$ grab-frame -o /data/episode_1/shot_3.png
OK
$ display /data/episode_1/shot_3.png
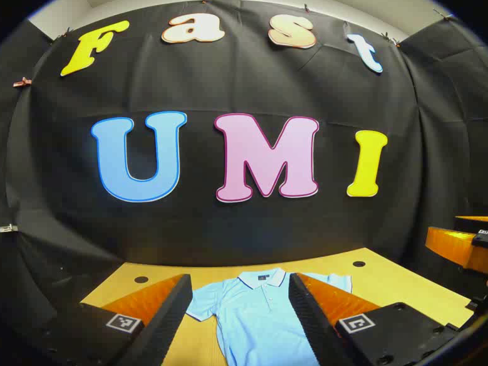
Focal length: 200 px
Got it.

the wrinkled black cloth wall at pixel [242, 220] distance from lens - 678 mm
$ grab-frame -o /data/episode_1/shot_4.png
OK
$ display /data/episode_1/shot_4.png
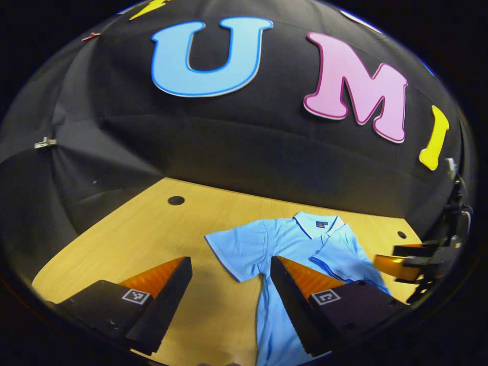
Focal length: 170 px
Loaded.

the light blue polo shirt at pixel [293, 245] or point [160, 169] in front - The light blue polo shirt at pixel [293, 245]
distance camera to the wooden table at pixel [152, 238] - 309 mm
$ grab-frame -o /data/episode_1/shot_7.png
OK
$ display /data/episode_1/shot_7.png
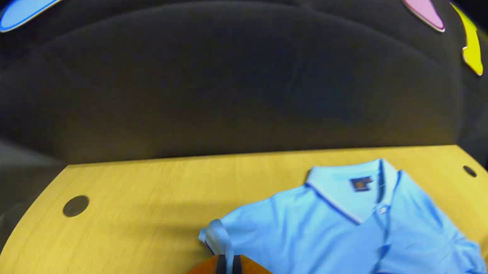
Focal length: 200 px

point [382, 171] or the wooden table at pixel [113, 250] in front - The wooden table at pixel [113, 250]
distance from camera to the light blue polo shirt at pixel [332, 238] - 174 mm
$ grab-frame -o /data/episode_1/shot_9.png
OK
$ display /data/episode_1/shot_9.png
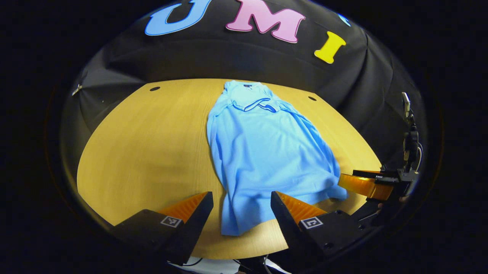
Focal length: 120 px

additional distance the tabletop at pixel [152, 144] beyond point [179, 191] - 51 mm
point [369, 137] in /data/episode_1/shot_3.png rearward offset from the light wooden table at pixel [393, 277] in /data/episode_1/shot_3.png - 171 mm
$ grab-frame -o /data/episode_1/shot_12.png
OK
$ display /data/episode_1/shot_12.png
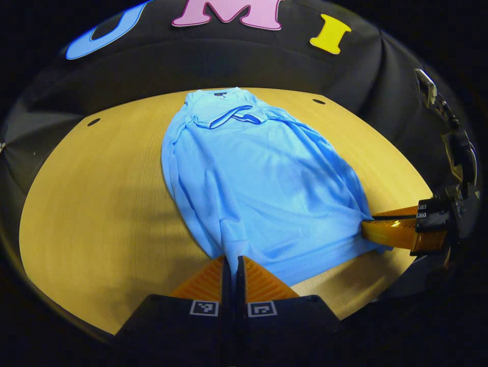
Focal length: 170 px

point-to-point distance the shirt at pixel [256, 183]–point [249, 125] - 163 mm
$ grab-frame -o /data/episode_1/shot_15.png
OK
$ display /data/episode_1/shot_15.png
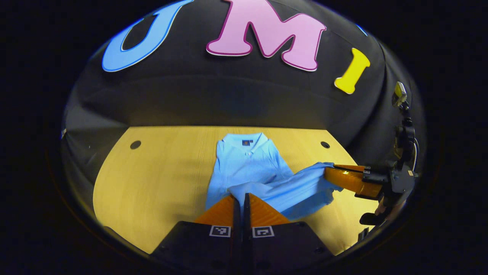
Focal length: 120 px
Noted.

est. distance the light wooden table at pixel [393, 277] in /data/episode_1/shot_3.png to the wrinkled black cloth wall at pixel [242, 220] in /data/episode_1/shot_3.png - 620 mm
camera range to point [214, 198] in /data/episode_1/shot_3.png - 643 mm
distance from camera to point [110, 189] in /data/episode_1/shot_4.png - 482 mm
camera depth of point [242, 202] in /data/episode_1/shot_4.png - 507 mm
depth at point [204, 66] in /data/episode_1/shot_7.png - 217 mm
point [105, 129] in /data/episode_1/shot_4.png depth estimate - 404 mm
